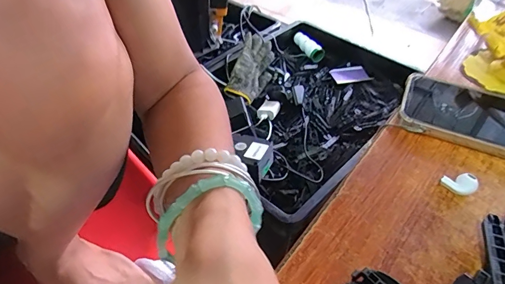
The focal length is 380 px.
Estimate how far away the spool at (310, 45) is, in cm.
105.2
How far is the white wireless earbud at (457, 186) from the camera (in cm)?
28.4
